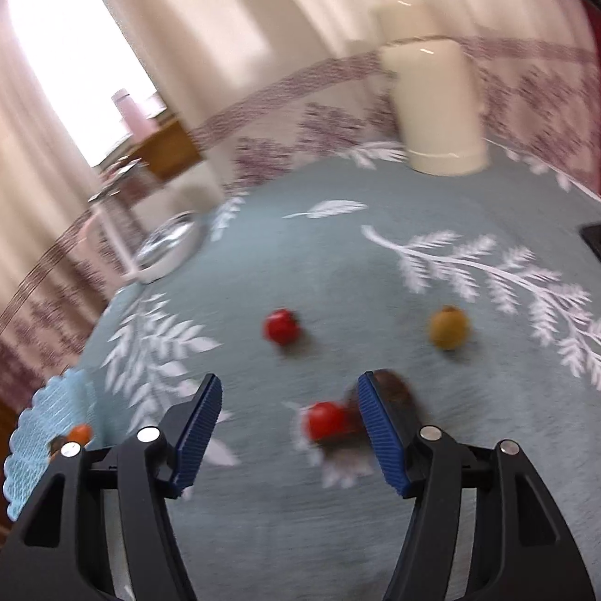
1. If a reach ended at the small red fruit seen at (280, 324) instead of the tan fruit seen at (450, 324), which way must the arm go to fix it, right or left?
right
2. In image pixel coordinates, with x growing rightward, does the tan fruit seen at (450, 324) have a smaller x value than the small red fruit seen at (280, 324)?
no
